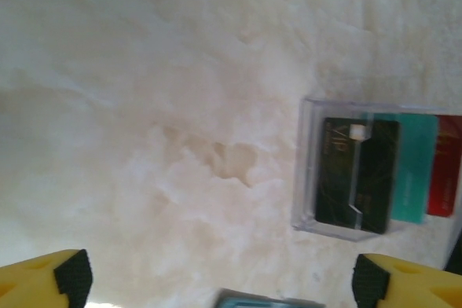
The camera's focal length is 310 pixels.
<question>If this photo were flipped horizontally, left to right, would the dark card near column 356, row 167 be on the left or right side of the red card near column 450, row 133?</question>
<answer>Right</answer>
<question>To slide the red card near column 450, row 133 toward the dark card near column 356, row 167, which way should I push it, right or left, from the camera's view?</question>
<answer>Left</answer>
